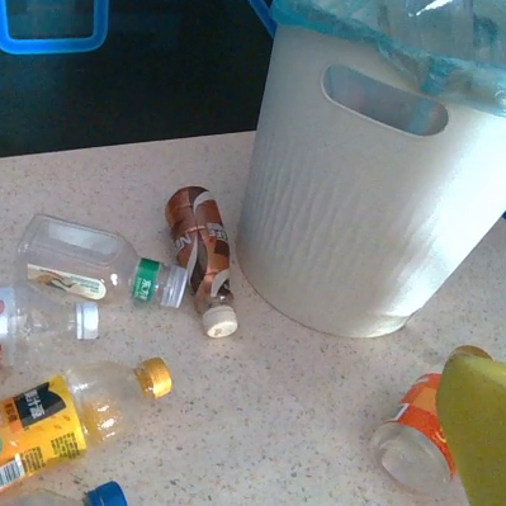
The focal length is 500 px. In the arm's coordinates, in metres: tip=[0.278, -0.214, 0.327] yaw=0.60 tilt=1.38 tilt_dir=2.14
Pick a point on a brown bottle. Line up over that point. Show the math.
Brown bottle: pixel (193, 214)
Where the gripper would land: below the picture
Offset right in the picture ≈ 0.043 m
Offset up in the picture ≈ 0.353 m
Picture right, in the arm's axes = (cos(yaw), sin(yaw)) = (cos(0.60), sin(0.60)) = (0.825, 0.565)
Picture up, in the arm's axes = (-sin(yaw), cos(yaw)) = (-0.565, 0.825)
Move = offset right * picture right + offset up * picture up = 0.043 * (0.825, 0.565) + 0.353 * (-0.565, 0.825) = (-0.164, 0.316) m
Target = tip + move = (0.278, -0.214) + (-0.164, 0.316) = (0.114, 0.102) m
Length of the move = sqrt((-0.164)^2 + 0.316^2) = 0.356 m
Lined up before moving (within 0.02 m)? 0.356 >= 0.02, so no
